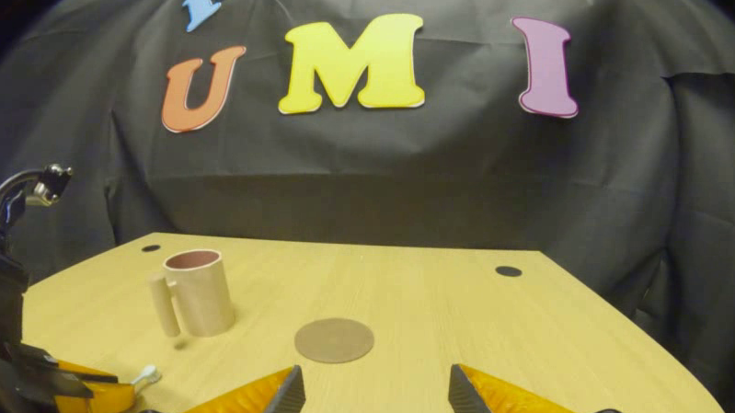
Query: What's the camera depth reading for point (539, 88)?
Result: roughly 50.6 cm
Query: which is nearer, point (357, 142) or point (207, 227)
Result: point (357, 142)
Query: camera to point (464, 255) distance pls
Result: roughly 57.9 cm
Query: How far does point (611, 152) lie from the point of view of this shot?
Result: roughly 48.9 cm
